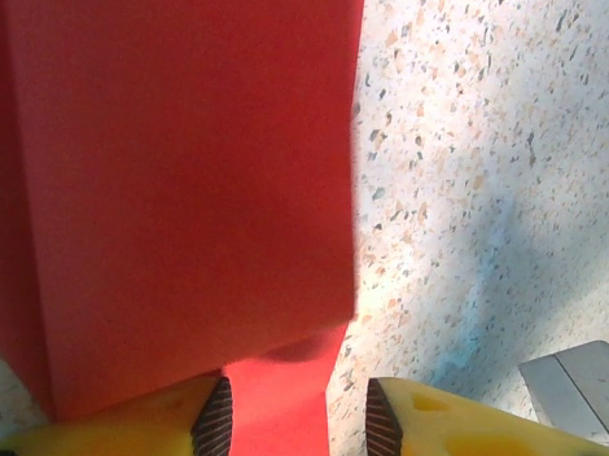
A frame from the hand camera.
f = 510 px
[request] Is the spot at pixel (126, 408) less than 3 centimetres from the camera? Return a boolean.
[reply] False
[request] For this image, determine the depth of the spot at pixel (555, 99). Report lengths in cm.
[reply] Approx. 15.0 centimetres
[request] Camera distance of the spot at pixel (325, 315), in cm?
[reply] Approx. 10.4 centimetres
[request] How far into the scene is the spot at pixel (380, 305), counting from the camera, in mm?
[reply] Approx. 123 millimetres
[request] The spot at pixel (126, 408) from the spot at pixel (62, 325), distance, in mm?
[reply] Approx. 19 millimetres
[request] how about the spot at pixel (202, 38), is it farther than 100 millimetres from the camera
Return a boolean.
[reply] False
